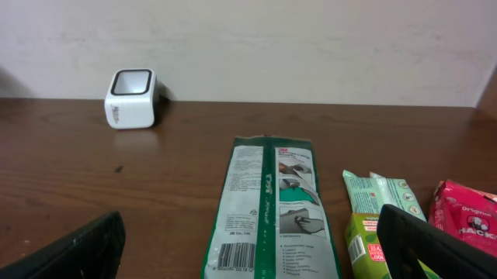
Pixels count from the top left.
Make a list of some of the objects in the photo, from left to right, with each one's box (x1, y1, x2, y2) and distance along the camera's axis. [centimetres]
white square device: [104, 69, 158, 129], 47.2 cm
green and white package: [201, 136, 341, 279], 28.4 cm
green and white package: [342, 170, 426, 222], 31.4 cm
light green packet: [342, 170, 439, 279], 31.4 cm
green and yellow box: [345, 213, 440, 279], 22.4 cm
red snack package: [429, 181, 497, 257], 27.3 cm

